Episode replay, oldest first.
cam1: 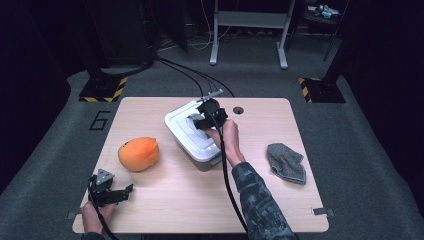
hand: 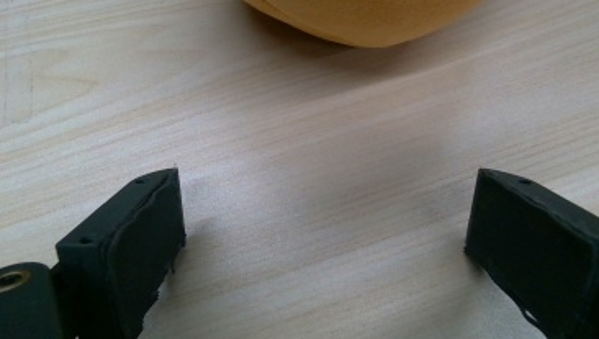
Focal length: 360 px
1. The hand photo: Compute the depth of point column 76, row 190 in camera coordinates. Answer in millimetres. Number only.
112
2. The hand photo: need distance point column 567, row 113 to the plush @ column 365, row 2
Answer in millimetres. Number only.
85
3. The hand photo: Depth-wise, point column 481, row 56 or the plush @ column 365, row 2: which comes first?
plush @ column 365, row 2
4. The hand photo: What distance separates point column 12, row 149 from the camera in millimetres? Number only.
119
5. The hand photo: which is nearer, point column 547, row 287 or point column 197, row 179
point column 547, row 287
